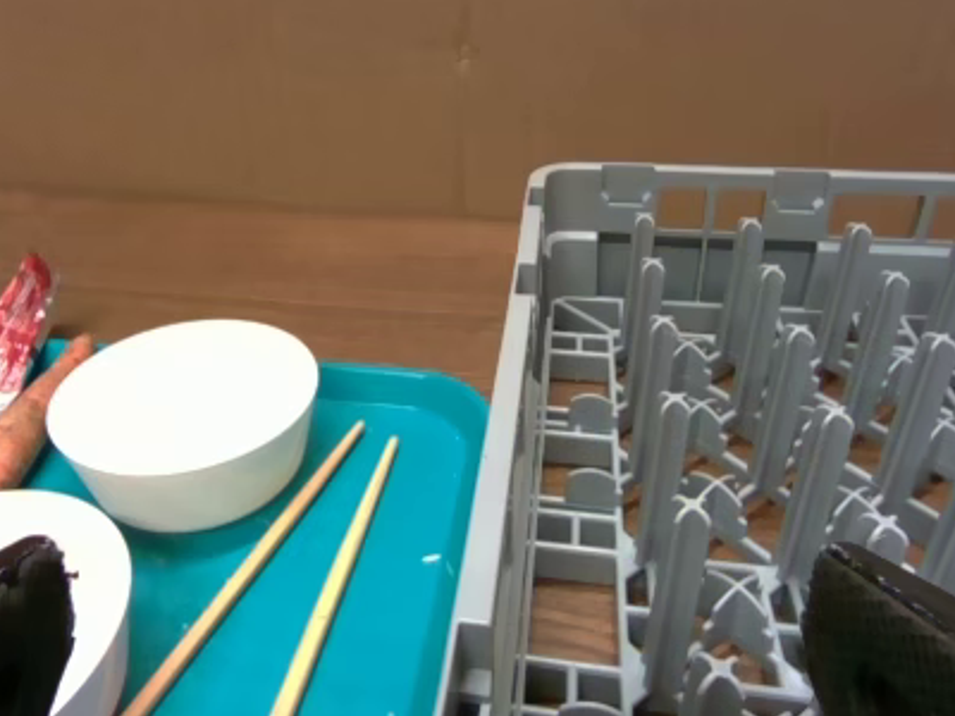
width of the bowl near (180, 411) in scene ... 11.0cm
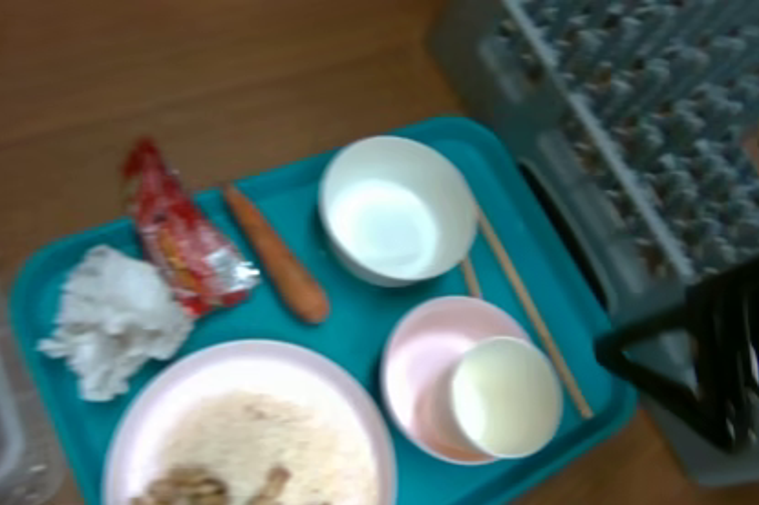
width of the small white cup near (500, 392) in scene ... 8.1cm
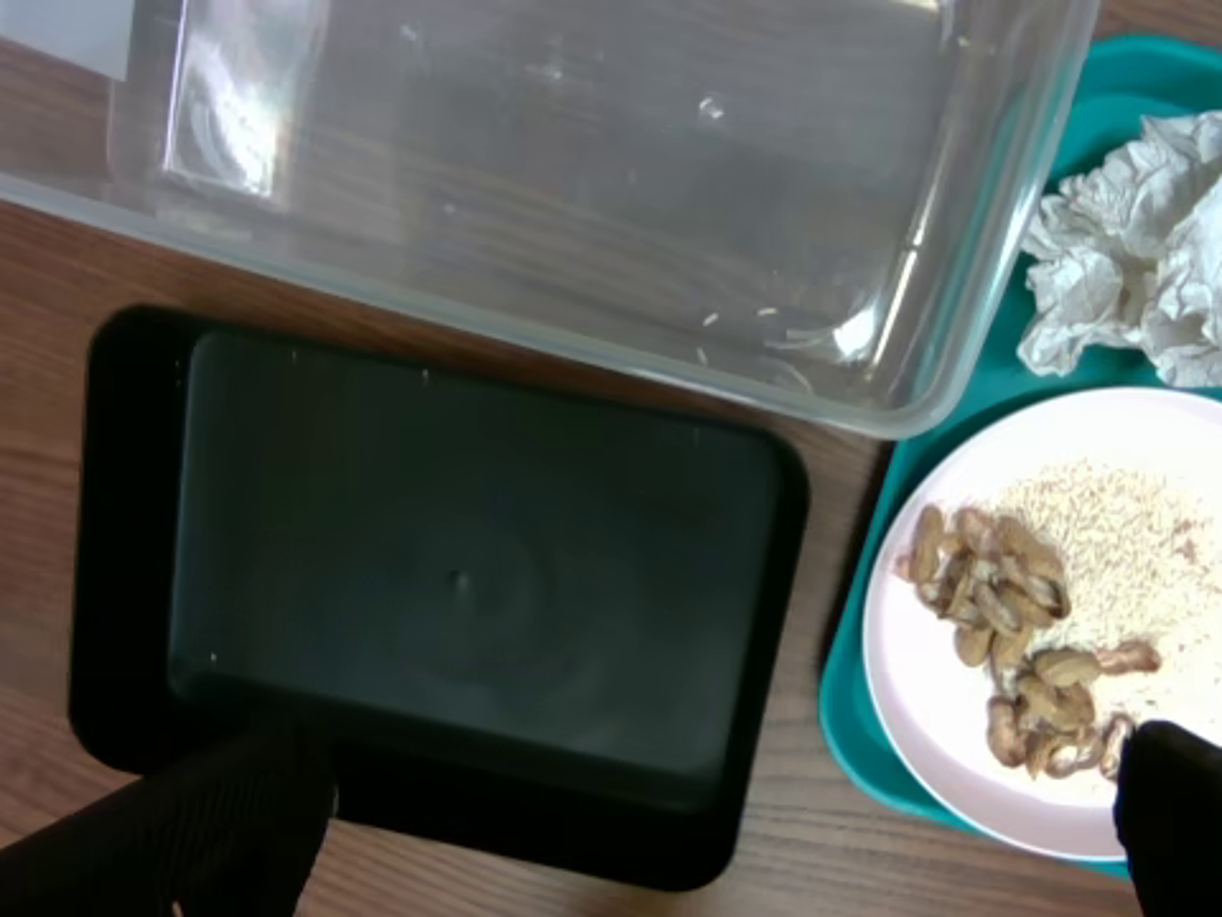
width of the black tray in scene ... 18.6cm
